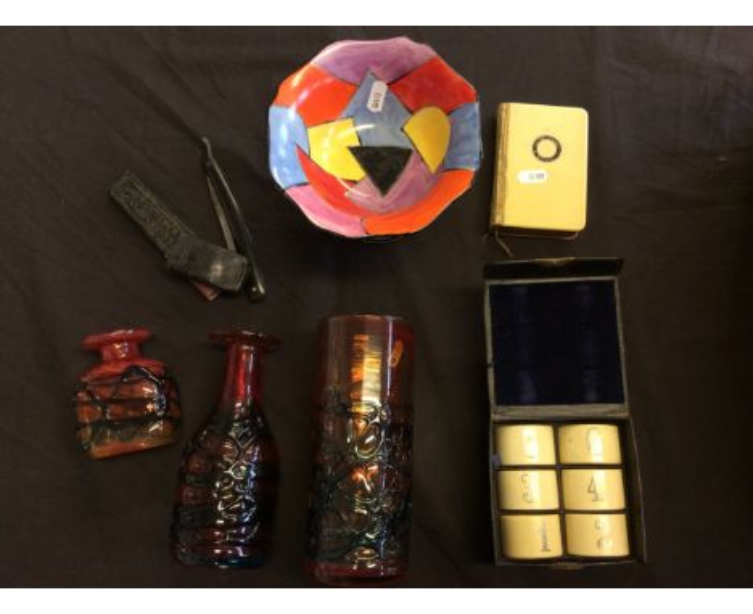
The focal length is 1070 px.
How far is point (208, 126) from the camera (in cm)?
106.0
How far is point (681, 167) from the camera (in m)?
1.048
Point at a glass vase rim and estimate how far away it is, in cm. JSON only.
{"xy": [115, 338], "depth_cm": 95.5}
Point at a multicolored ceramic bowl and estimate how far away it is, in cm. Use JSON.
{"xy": [374, 137], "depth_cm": 103.2}
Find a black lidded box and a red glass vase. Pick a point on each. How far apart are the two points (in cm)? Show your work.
Black lidded box: at (559, 396), depth ≈ 94.0 cm
Red glass vase: at (362, 450), depth ≈ 88.9 cm
Difference across the image ≈ 17.6 cm
Depth difference = 94.0 - 88.9 = 5.1 cm
Distance = sqrt(difference across the image^2 + depth difference^2) = sqrt(17.6^2 + 5.1^2) = 18.3 cm
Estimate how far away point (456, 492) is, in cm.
97.7
